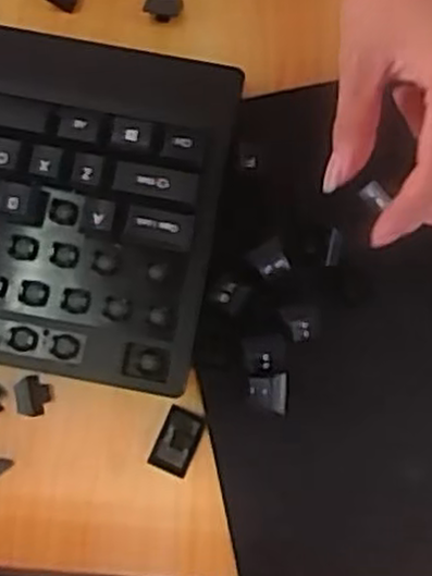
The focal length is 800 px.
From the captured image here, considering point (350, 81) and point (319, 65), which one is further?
point (319, 65)

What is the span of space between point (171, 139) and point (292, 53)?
8.4cm

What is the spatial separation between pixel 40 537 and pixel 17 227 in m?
0.14

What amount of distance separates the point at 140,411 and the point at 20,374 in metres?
0.06

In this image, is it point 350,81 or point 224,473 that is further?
point 224,473

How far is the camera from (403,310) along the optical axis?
37.1 centimetres

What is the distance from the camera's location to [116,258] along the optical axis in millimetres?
362

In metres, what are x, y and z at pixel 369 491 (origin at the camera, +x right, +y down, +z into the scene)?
(0.069, 0.090, 0.369)

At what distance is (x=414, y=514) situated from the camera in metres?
0.37

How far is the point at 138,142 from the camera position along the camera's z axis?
355mm

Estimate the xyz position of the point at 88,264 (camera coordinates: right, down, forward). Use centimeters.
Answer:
(-5.7, -1.1, 36.1)

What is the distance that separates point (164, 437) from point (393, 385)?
10.6cm

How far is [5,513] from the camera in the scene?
365mm

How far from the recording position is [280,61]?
389 millimetres

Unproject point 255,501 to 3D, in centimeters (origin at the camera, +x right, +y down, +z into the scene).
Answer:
(1.7, 9.3, 36.5)

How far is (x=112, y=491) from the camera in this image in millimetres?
368

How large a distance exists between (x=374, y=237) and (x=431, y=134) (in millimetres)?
53

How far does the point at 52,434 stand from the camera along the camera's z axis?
36.9cm

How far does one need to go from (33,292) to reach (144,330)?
0.174ft

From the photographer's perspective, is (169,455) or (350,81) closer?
(350,81)

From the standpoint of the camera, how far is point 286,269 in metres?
0.36
